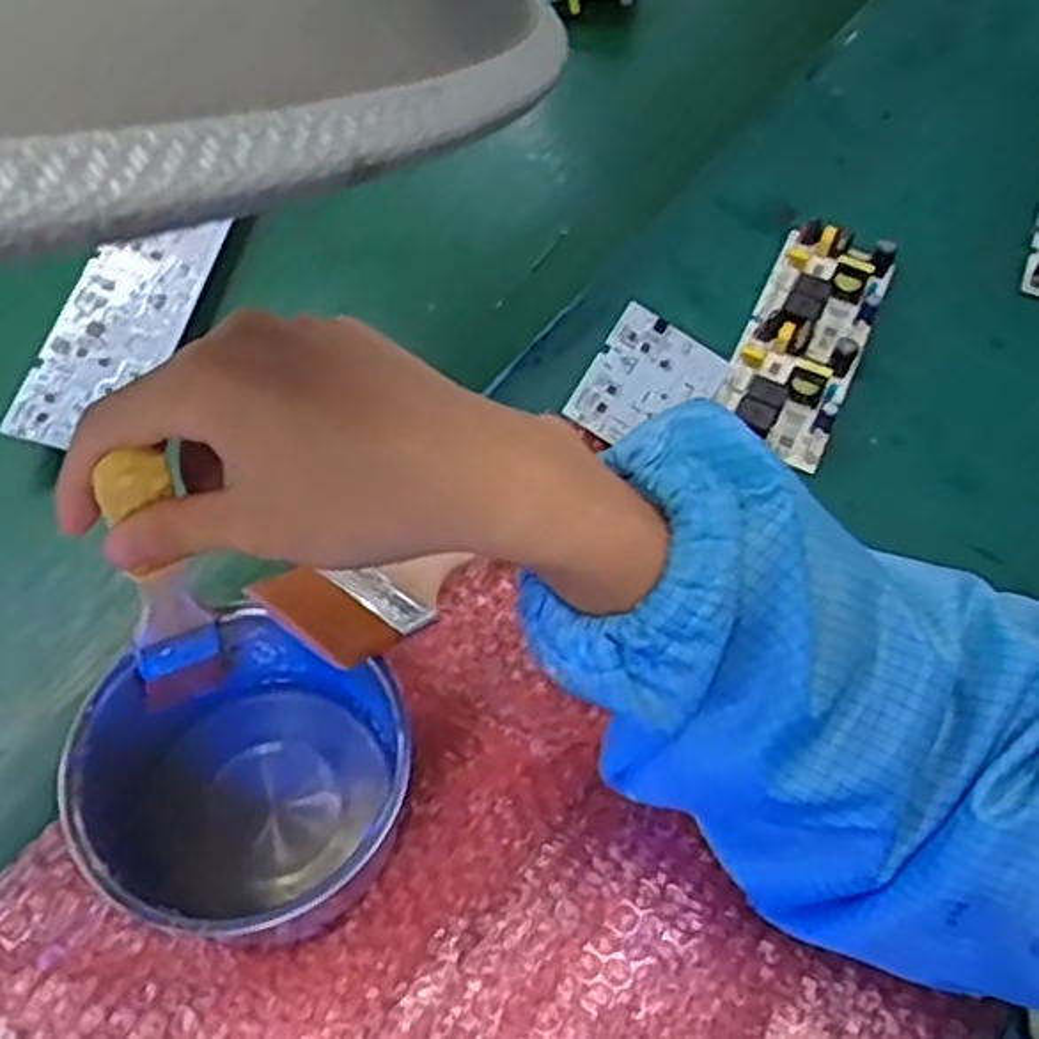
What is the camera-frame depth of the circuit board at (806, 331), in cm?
57.7
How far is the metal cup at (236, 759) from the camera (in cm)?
41.4
